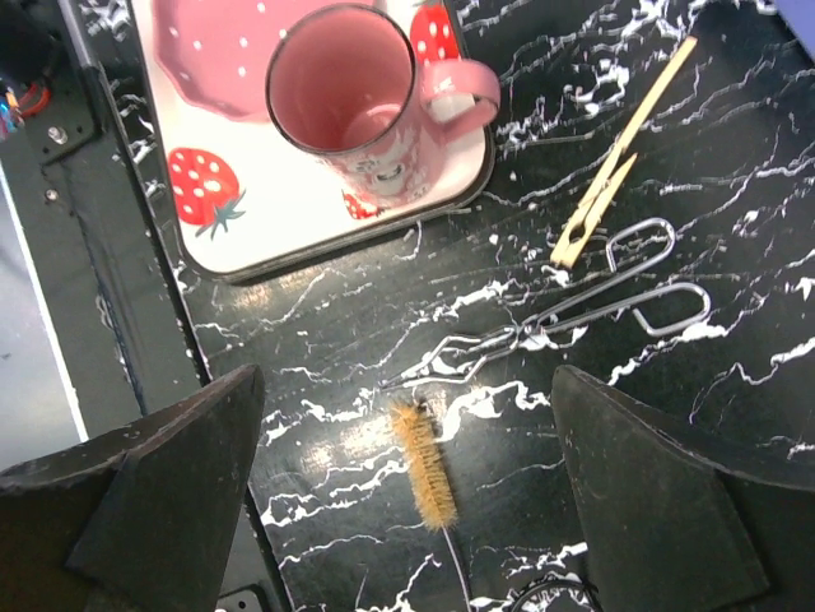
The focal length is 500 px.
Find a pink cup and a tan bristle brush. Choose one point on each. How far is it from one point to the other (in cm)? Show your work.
Pink cup: at (349, 89), depth ~ 33.0 cm
Tan bristle brush: at (411, 421), depth ~ 35.4 cm
Difference in the image plane ~ 22.9 cm
Depth difference = 35.4 - 33.0 = 2.4 cm
Straight-line distance = sqrt(difference in the image plane**2 + depth difference**2) = sqrt(22.9**2 + 2.4**2) = 23.0 cm
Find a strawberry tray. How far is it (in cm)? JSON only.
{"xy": [261, 209], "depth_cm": 40.7}
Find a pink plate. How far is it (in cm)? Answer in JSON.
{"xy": [217, 45], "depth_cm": 41.6}
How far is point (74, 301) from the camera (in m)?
0.443
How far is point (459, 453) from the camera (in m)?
0.366
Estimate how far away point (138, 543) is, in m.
0.081
